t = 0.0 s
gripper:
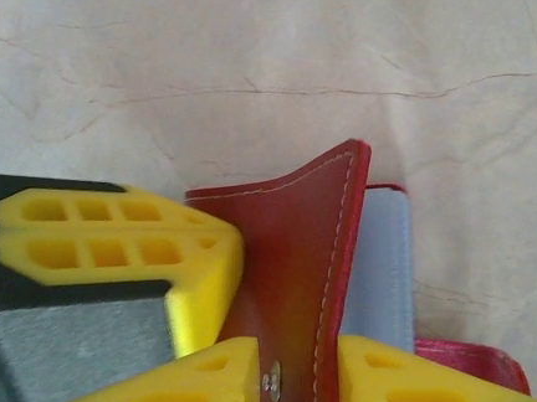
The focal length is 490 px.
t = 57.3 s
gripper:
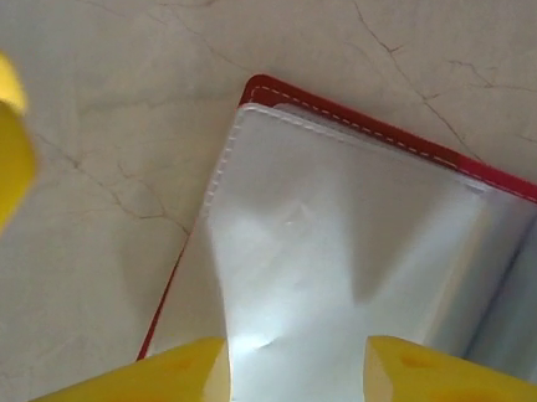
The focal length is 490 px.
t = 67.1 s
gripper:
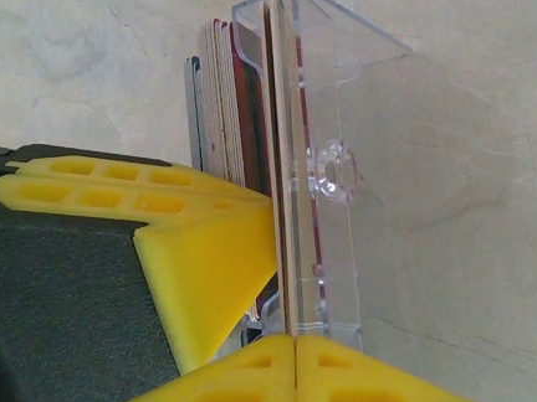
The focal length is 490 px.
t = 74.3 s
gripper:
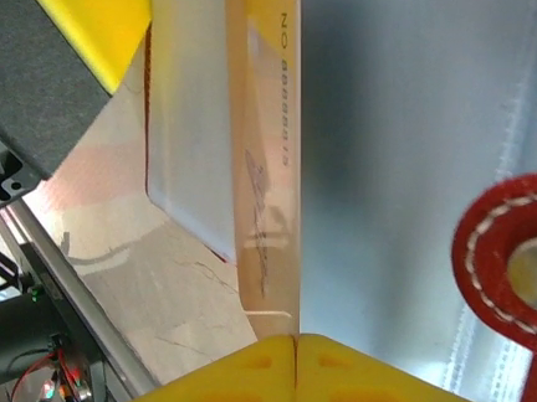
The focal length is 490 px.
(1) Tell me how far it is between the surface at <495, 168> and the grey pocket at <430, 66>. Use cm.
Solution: Close to 2.2 cm.
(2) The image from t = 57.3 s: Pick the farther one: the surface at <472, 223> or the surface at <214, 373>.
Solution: Probably the surface at <472, 223>.
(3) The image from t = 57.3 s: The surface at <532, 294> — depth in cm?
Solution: 10.4 cm.
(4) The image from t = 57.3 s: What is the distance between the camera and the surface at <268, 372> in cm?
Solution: 13.0 cm from the camera.
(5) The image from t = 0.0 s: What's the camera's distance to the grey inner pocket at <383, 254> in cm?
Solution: Looks like 12.0 cm.
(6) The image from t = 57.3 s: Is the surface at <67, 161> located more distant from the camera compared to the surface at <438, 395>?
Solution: yes
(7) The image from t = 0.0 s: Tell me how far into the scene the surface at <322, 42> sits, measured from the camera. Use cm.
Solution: The depth is 15.0 cm.
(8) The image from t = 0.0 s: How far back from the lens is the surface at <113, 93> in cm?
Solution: The surface at <113, 93> sits about 19.1 cm away.
